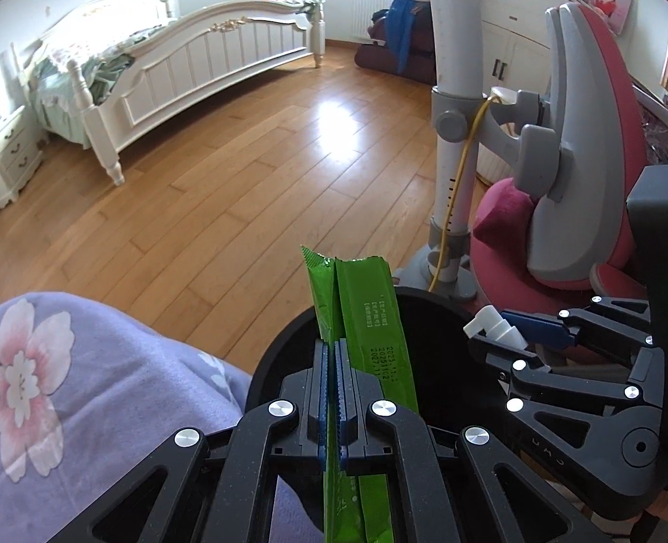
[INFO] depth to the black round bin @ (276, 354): 265 mm.
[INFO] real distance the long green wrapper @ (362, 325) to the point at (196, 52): 1735 mm.
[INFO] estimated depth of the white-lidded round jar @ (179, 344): Not in this picture.
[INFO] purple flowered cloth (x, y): (85, 392)
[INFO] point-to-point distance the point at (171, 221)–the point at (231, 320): 508 mm.
